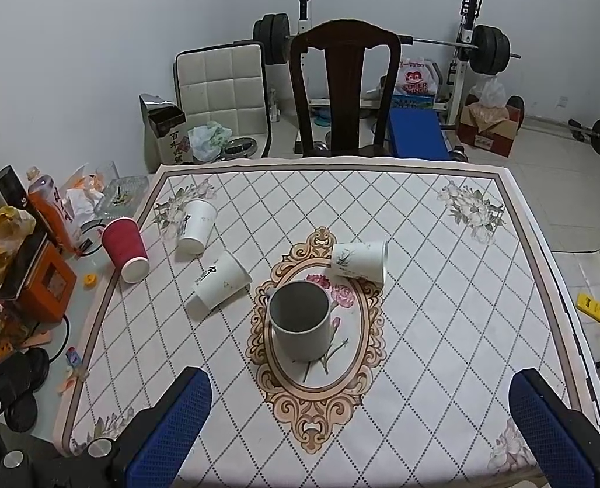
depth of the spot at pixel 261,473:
39.9 centimetres
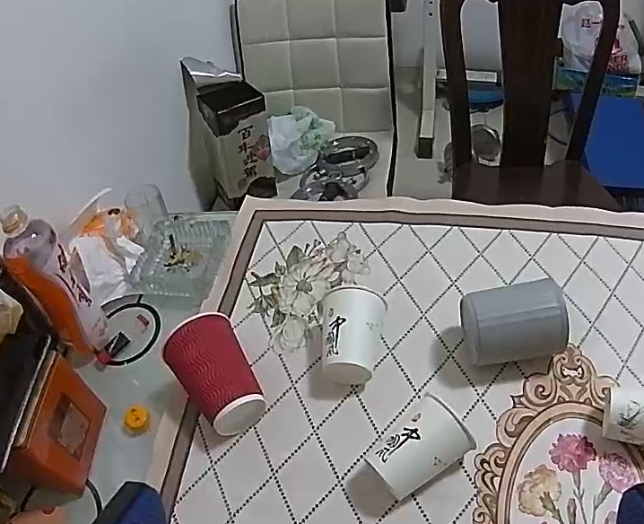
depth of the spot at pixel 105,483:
53.3 centimetres
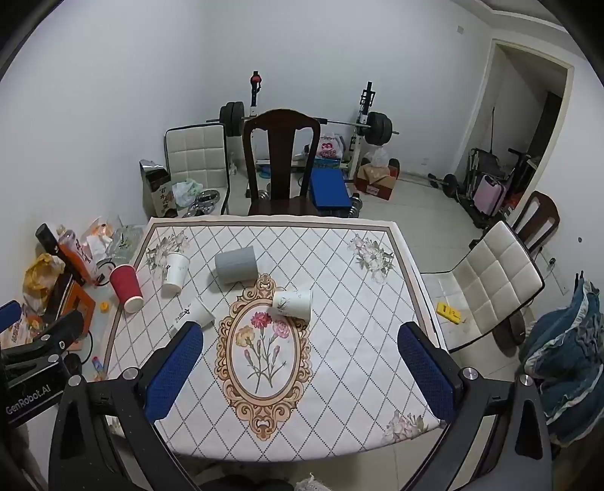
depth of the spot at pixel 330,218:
78.1 centimetres
